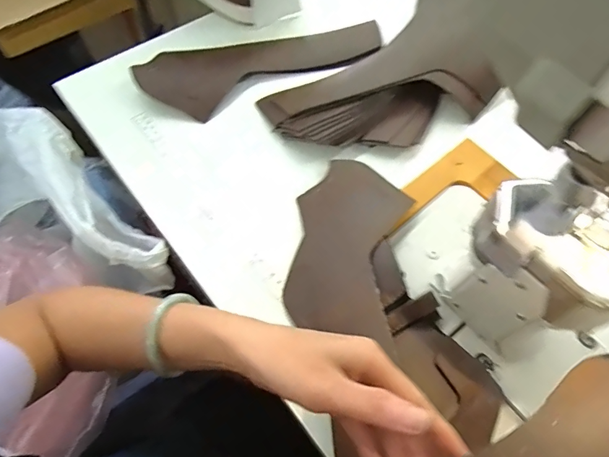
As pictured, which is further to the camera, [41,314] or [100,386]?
[100,386]

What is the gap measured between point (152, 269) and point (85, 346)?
0.116 metres

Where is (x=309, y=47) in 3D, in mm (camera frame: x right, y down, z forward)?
(6, -247, 576)

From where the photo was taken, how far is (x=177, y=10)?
0.697 meters

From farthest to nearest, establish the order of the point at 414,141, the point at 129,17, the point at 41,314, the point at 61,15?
the point at 129,17 > the point at 61,15 > the point at 414,141 > the point at 41,314

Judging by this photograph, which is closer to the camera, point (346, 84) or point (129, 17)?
point (346, 84)

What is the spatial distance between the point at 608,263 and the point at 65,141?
525 millimetres

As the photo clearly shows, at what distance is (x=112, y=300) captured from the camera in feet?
1.112

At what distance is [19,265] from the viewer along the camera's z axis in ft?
1.445

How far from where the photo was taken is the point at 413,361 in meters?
0.402

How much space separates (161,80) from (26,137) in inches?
6.69

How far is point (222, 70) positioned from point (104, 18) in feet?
0.855

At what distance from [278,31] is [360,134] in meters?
0.235

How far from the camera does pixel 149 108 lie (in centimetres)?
51.3

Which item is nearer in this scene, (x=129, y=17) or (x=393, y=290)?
(x=393, y=290)

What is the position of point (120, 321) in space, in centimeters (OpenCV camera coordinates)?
(-14.1, 7.1, 32.5)

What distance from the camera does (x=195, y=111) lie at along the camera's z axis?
0.532 m

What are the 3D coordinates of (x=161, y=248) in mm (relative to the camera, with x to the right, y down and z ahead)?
(-151, 21, 446)

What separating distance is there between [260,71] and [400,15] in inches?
13.36

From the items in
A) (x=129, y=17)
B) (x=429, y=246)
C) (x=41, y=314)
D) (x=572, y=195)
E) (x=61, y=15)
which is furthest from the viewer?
(x=129, y=17)

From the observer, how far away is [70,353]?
0.353 metres

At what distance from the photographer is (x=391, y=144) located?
49.6 cm

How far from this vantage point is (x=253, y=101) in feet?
1.753
